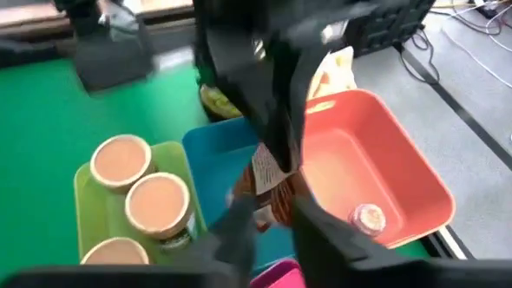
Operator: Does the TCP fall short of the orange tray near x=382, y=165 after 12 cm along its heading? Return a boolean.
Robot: True
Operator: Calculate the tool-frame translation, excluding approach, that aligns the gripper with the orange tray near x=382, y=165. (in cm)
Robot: 18.3 cm right, 9.5 cm down.
